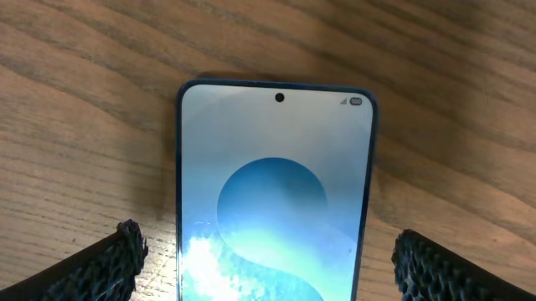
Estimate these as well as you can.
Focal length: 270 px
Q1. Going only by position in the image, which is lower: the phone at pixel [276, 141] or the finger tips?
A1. the finger tips

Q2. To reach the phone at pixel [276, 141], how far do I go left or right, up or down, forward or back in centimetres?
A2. right: 0.3, up: 3.0 and forward: 2.2

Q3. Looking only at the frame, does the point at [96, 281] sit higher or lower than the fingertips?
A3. lower

